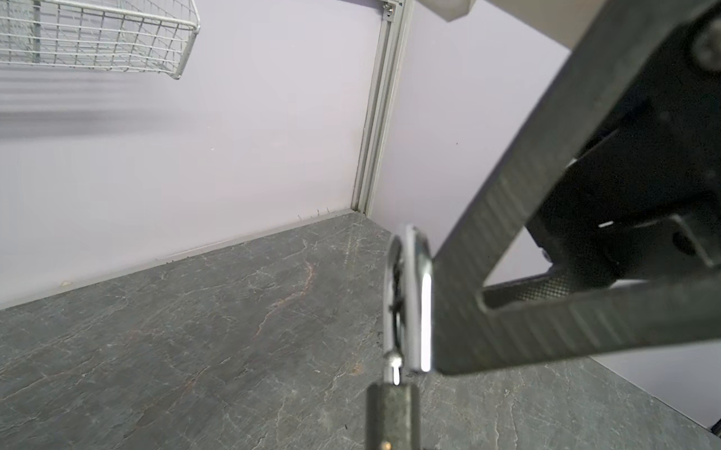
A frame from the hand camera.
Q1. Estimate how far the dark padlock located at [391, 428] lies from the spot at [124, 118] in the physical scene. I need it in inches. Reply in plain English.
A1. roughly 21.3 in

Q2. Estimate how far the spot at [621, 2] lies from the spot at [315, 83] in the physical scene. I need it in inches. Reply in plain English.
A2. roughly 26.5 in

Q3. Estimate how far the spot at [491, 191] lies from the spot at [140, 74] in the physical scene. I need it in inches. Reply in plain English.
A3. roughly 21.5 in

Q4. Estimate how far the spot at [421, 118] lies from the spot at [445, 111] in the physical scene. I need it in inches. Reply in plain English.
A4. roughly 2.1 in

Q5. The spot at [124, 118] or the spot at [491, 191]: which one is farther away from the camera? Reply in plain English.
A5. Looks like the spot at [124, 118].

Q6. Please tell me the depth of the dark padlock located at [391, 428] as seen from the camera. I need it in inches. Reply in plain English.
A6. It's about 2.9 in away.

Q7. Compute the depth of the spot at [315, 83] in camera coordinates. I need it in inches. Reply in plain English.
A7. Maybe 27.1 in.

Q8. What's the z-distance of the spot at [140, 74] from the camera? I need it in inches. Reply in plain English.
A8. Estimated at 19.6 in.

